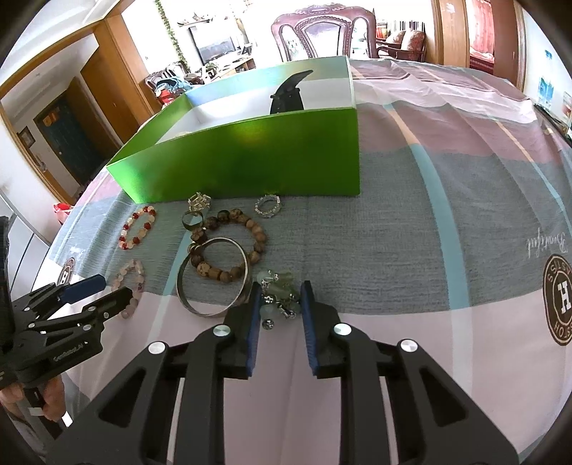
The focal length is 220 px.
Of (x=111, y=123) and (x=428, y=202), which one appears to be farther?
(x=111, y=123)

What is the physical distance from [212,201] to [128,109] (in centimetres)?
374.5

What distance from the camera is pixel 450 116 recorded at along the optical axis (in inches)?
8.02

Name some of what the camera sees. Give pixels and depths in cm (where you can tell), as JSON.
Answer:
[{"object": "green box", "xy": [250, 161], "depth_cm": 15.6}, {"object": "brown bead bracelet", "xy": [228, 250]}, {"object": "silver bangle", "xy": [211, 275]}, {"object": "chair", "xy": [317, 34]}]

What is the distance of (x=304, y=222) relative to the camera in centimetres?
16.2

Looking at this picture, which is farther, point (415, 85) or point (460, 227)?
point (415, 85)

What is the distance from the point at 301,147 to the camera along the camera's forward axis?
13.6 centimetres

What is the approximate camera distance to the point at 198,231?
17.7cm

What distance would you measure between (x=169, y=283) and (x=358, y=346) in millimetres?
152

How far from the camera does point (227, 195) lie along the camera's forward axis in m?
0.20

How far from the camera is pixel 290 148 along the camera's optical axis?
0.458 ft

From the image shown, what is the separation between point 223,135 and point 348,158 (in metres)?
0.09

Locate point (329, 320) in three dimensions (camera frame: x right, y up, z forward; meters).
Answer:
(0.019, -0.035, 0.083)

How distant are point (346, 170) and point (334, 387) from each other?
0.14m

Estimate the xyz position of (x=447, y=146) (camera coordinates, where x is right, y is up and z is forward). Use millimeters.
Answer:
(175, 91, 172)

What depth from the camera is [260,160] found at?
0.15 metres

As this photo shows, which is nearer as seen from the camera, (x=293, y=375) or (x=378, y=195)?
(x=293, y=375)

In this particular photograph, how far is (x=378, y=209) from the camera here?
5.96 inches
